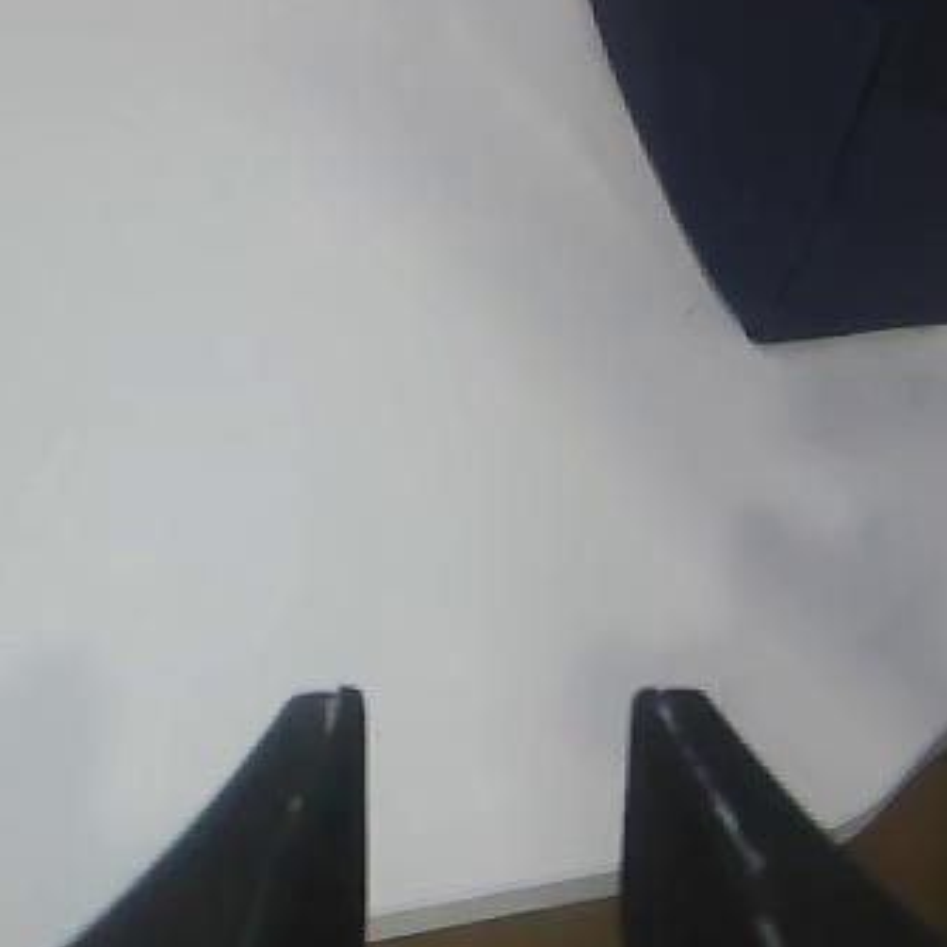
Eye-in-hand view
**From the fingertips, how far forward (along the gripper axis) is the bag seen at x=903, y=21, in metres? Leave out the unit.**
0.257

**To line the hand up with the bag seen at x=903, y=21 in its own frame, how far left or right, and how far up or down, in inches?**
right: 4.0; up: 1.7

